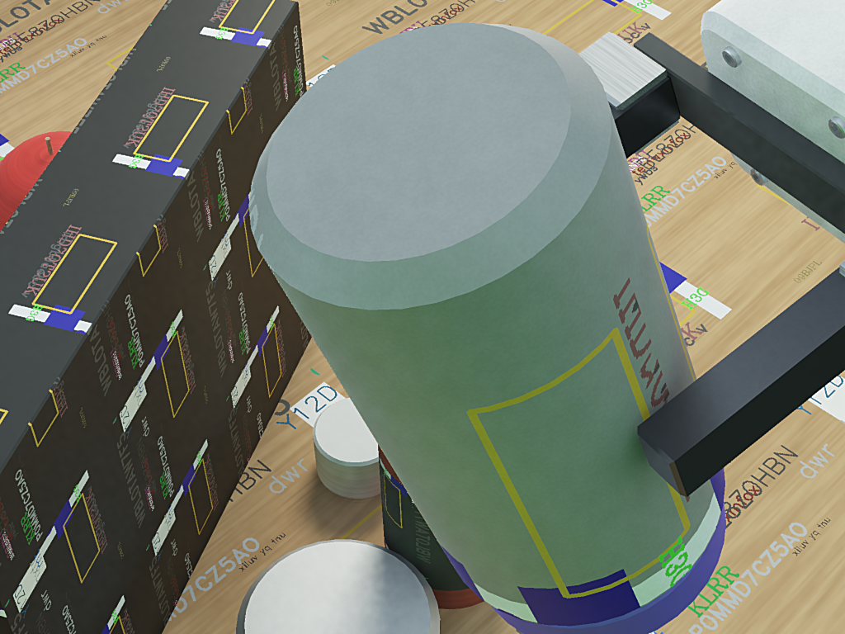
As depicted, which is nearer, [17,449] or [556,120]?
[556,120]

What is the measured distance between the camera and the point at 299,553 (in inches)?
26.95

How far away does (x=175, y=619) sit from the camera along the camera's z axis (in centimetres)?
70.4

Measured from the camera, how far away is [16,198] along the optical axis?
0.80 metres

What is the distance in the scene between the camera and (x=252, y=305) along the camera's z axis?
0.72 metres

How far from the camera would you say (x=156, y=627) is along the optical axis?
0.69 metres

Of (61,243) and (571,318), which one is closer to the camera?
(571,318)

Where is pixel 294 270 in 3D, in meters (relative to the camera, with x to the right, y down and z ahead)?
(-0.023, -0.008, 0.288)

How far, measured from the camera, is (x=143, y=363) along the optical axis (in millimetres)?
612

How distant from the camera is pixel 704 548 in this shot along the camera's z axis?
0.37m

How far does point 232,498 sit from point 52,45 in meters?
0.37

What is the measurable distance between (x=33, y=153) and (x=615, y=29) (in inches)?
14.65

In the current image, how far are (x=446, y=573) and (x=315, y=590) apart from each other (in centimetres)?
5.7

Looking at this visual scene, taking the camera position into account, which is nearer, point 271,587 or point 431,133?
point 431,133

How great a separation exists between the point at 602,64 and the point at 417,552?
1.109ft

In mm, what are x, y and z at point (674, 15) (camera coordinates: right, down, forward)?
(156, -187, 989)

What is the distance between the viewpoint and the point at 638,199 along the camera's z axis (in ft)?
1.01
